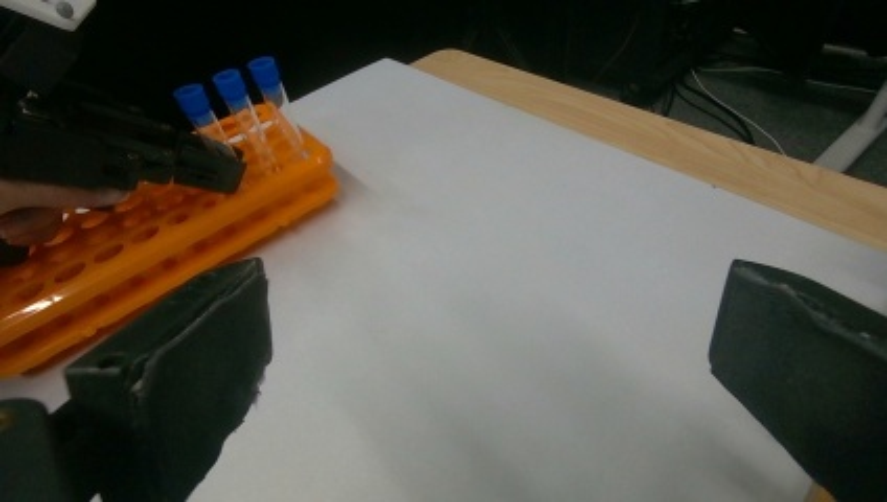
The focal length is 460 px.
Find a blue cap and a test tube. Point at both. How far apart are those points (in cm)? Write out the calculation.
Blue cap: at (262, 67), depth ≈ 27.9 cm
Test tube: at (226, 78), depth ≈ 27.6 cm
Offset across the image ≈ 2.2 cm
Depth offset = 27.9 − 27.6 = 0.3 cm
Distance = √(offset across the image² + depth offset²) = √(2.2² + 0.3²) = 2.2 cm
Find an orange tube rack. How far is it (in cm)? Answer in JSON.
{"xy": [124, 254], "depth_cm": 27.6}
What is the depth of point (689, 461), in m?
0.202
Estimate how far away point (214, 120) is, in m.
0.280
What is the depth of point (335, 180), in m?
0.352
